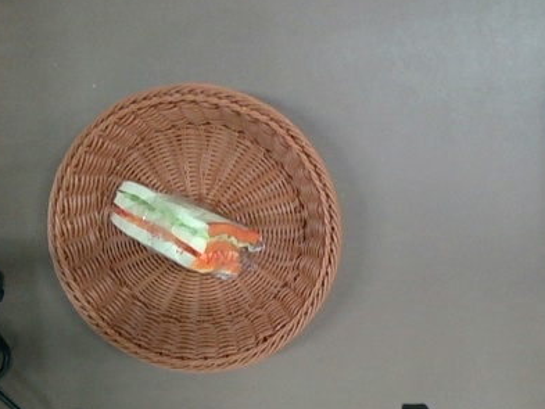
**Tell me how much farther the gripper must advance to line up with the sandwich at (186,229).**
0.319 metres

**Tell me how much farther the gripper must advance to line up with the round reddish-brown basket at (275,157).**
0.418 metres

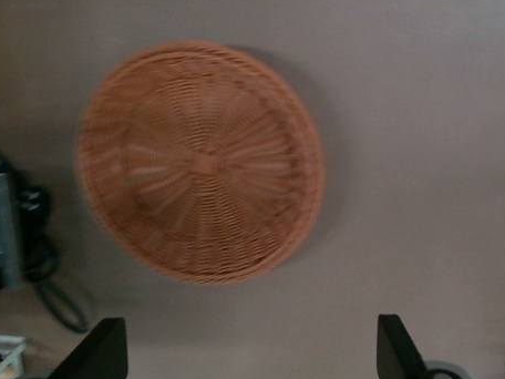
**Tell me how much farther the gripper must advance to line up with the round reddish-brown basket at (201,162).**
0.384 metres

